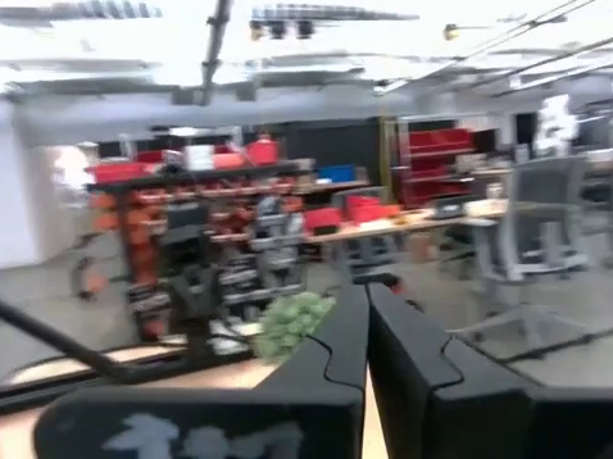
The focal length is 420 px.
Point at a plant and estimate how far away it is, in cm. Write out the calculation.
Pixel: (294, 323)
Edge pixels: (256, 354), (317, 292)
Apparent span = √((317 − 256)² + (354 − 292)²) = 87 px
Physical span ≈ 13.1 cm
Distance from the camera = focal length × physical span ÷ apparent span = 420 × 13.1 ÷ 87 = 63.2 cm
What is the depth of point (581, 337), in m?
2.351
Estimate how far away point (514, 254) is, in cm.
226.6
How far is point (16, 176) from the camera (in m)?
4.293
